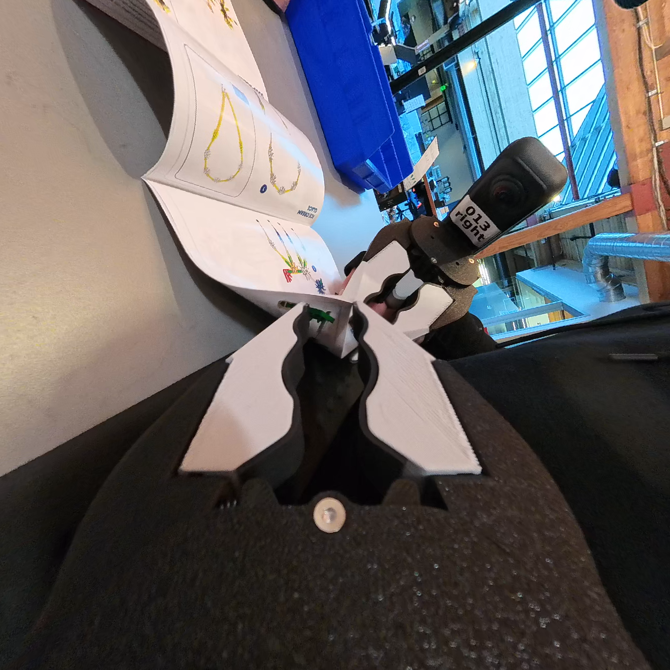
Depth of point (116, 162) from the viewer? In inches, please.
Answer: about 5.5 inches
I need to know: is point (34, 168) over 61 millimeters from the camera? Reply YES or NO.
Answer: YES
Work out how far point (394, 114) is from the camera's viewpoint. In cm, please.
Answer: about 56.9 centimeters
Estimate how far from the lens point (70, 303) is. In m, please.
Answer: about 0.110 meters
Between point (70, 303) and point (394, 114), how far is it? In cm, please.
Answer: about 67.1 centimeters
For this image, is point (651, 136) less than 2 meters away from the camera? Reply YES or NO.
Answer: NO
